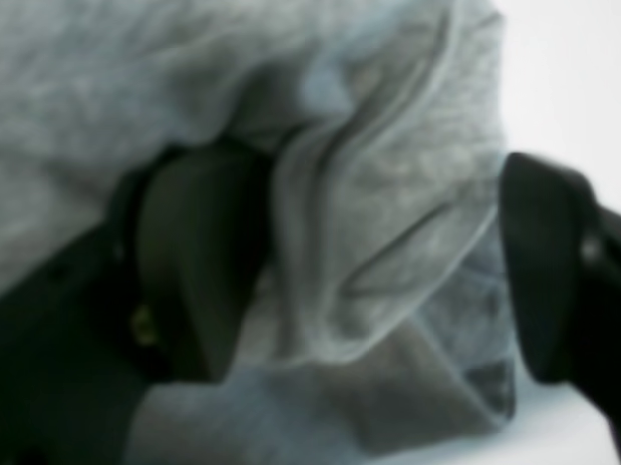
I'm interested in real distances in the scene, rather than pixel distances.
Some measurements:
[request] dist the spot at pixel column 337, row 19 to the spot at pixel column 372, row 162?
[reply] 2.7 cm.
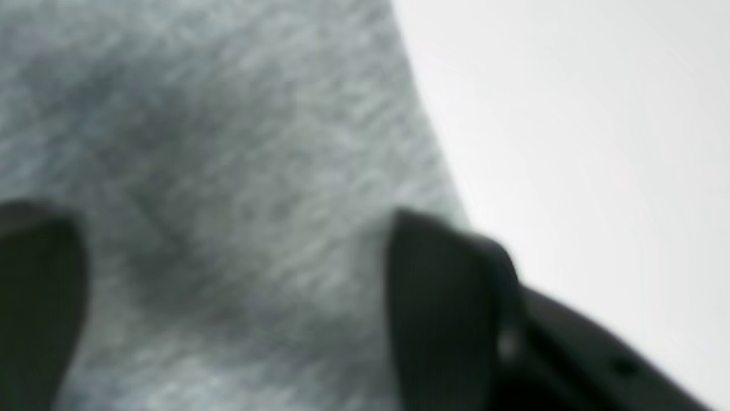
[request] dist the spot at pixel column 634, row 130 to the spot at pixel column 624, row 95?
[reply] 0.6 cm.
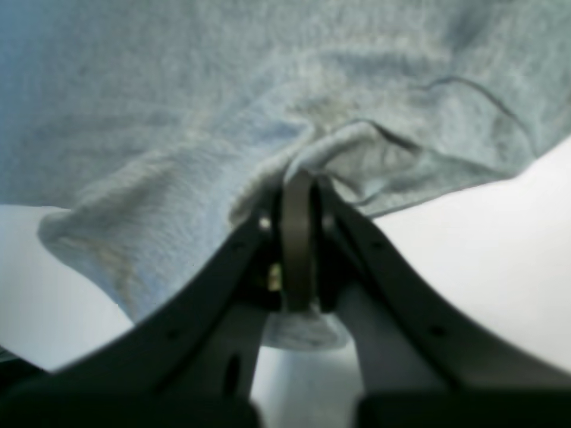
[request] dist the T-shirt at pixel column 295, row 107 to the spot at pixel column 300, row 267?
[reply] 8.5 cm.
